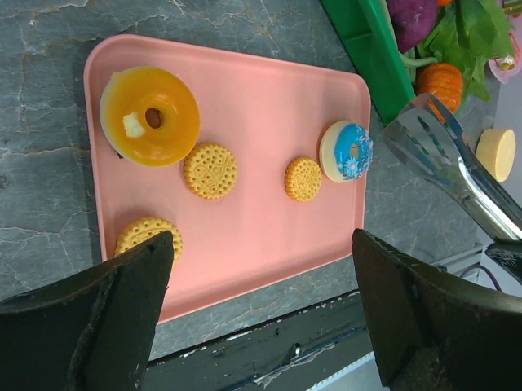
Where along the depth axis is the biscuit @ column 210, row 167, counting from the camera? Give it in centimetres. Roughly is fine. Write numbers in words.
Twenty-seven centimetres
How far in the gripper's pointing direction does the orange iced donut lie beyond the fingertips? Give it in centimetres. Roughly is fine. Write numbers in words.
Ten centimetres
How distant is the pink tray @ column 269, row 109 from the gripper fingertips? Give it in centimetres. Roughly is fine. Write numbers in words.
Nineteen centimetres
Distance between end-effector fingertips and the green basket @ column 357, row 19? Give it in centimetres. Roughly is fine. Write numbers in words.
Twenty-seven centimetres
How far should you strafe to line up with the biscuit @ column 210, row 167? Give it in centimetres. Roughly is fine. Write numbers in words.
Four centimetres left
In this picture, the orange iced donut is left of the gripper or right?
Left
